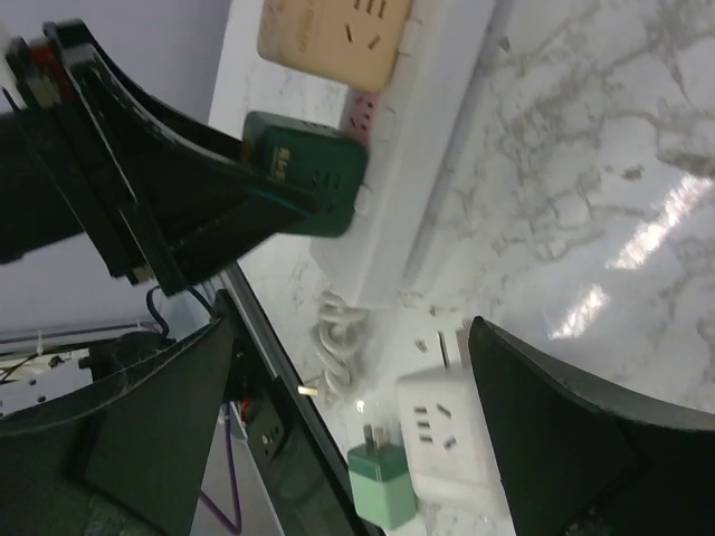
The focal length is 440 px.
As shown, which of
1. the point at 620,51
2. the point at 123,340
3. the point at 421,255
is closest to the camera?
the point at 620,51

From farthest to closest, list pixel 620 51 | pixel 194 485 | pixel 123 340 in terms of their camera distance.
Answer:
pixel 123 340, pixel 620 51, pixel 194 485

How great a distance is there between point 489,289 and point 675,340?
0.279 feet

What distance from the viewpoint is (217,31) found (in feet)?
1.727

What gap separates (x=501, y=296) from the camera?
226mm

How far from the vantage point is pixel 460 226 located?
244 millimetres

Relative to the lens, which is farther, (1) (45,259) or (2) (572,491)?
(1) (45,259)

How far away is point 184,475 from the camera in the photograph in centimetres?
10.7

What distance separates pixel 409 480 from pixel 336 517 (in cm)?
11.6

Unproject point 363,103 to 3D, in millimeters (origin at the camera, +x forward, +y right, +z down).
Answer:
(230, 4, -87)

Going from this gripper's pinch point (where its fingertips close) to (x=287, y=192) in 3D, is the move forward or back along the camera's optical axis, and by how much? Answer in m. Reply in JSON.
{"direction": "forward", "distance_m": 0.063}

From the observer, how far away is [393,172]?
8.58 inches

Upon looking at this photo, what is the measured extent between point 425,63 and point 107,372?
1.170ft

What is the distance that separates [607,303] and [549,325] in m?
0.029

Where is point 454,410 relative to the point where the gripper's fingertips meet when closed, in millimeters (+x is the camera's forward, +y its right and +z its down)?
(32, 43, 38)

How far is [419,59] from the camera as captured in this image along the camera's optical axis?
198 millimetres

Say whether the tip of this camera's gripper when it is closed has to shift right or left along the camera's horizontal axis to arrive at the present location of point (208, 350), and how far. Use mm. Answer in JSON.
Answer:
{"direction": "left", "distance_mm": 40}

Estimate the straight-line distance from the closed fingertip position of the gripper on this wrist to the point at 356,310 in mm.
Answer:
161

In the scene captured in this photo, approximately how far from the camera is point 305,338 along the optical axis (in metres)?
0.387

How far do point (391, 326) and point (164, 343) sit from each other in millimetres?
245

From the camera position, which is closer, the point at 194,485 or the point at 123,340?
the point at 194,485

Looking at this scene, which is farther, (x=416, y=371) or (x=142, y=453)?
(x=416, y=371)

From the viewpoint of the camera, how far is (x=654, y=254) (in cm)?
17.0

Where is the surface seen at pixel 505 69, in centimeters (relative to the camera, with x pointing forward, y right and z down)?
(21.6, 7.5, -9.9)

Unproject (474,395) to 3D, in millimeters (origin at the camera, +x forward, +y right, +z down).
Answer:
(175, 48, 51)

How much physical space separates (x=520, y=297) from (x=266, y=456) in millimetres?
333

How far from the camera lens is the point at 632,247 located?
0.176 metres
